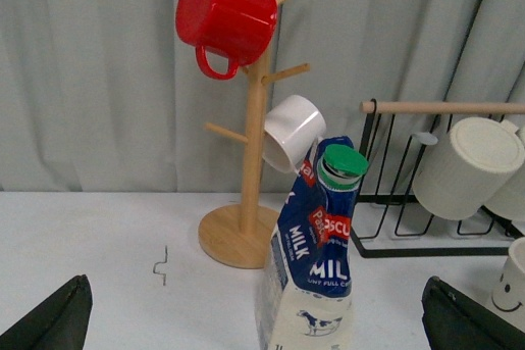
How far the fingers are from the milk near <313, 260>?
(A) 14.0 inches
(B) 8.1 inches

B

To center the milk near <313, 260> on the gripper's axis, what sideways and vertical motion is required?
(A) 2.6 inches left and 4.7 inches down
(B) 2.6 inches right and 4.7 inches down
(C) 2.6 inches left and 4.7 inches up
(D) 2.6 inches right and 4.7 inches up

B

